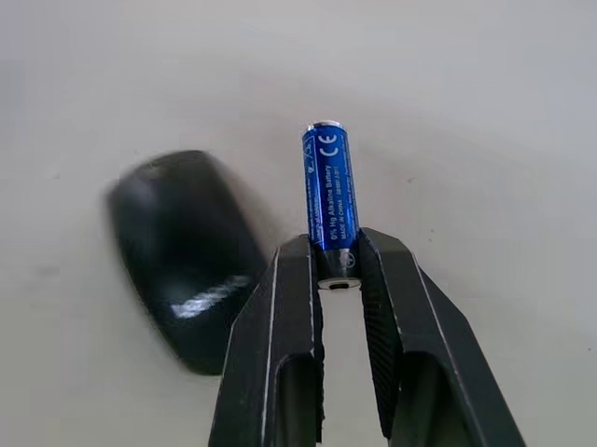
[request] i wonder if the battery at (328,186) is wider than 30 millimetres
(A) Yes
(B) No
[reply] B
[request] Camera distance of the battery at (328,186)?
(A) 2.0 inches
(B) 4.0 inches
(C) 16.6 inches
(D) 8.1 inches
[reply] B
